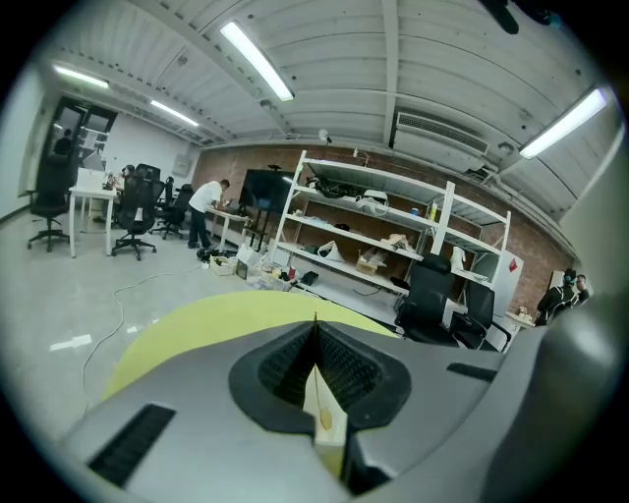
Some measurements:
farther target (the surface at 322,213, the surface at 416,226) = surface at 322,213
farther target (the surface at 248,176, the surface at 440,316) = surface at 248,176
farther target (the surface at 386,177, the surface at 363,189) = surface at 363,189
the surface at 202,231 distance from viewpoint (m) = 2.6
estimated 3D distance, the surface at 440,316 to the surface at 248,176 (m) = 4.0
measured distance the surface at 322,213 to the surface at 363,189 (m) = 0.9
